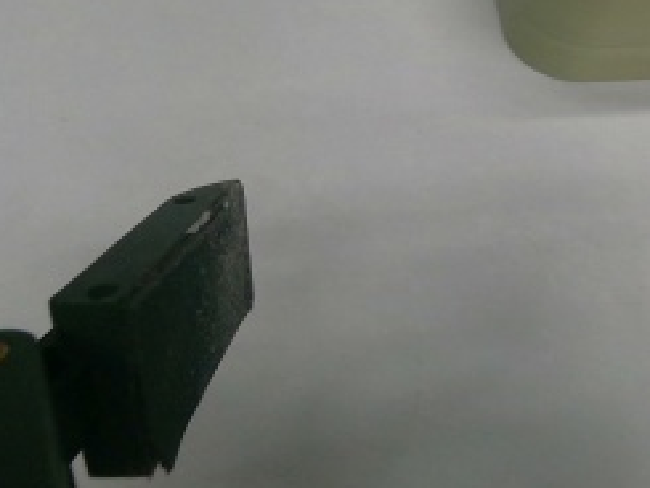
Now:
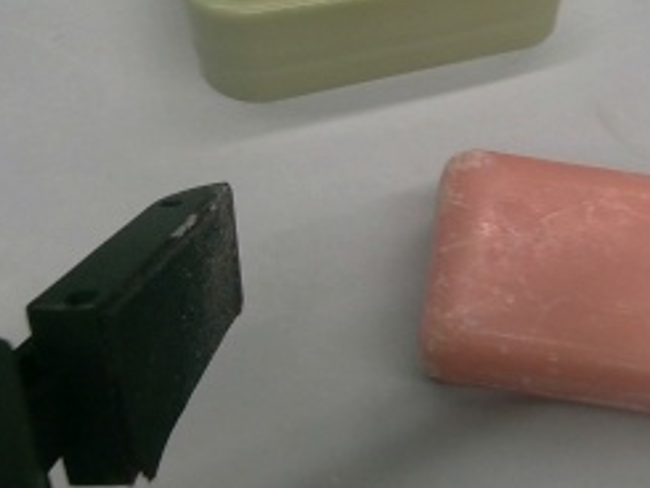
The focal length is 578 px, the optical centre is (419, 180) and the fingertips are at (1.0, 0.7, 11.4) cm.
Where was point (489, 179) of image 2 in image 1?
out of view
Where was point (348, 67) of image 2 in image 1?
out of view
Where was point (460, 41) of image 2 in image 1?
out of view
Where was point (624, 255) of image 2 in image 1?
out of view
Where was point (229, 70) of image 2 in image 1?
[553, 40]
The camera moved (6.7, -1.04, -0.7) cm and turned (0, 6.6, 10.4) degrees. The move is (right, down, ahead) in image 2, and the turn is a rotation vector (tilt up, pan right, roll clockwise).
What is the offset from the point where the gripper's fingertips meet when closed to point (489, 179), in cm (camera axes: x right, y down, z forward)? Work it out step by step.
In image 1: out of view, so can't triangulate
Depth by eye ~ 13.4 cm
Right of the camera = (x - centre x) * depth / focal length = (489 - 419) * 13.4 / 578 = 1.6 cm
Down from the camera = (y - centre y) * depth / focal length = (179 - 180) * 13.4 / 578 = 0.0 cm
Offset = (right, down, depth) - fingertips = (1.6, 0.0, 13.4) - (1.0, 0.7, 11.4) = (0.6, -0.7, 2.0) cm
Between the fingers? no
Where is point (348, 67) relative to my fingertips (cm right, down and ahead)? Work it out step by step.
In image 1: out of view, so can't triangulate
Depth by eye ~ 17.7 cm
Right of the camera = (x - centre x) * depth / focal length = (348 - 419) * 17.7 / 578 = -2.2 cm
Down from the camera = (y - centre y) * depth / focal length = (67 - 180) * 17.7 / 578 = -3.5 cm
Offset = (right, down, depth) - fingertips = (-2.2, -3.5, 17.7) - (1.0, 0.7, 11.4) = (-3.2, -4.2, 6.3) cm
Between the fingers? no
